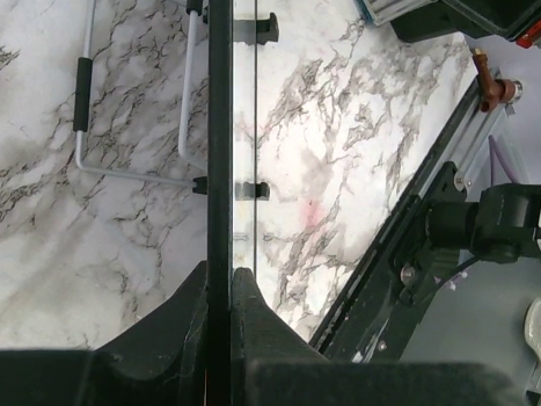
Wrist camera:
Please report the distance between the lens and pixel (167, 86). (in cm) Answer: 37.6 centimetres
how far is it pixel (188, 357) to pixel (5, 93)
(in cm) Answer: 29.3 centimetres
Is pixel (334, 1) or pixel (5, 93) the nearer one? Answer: pixel (5, 93)
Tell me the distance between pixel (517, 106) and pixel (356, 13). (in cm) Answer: 40.1 centimetres
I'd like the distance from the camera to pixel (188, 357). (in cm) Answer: 7.4 centimetres
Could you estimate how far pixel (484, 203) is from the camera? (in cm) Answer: 54.9 centimetres
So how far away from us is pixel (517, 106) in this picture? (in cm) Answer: 78.6 centimetres
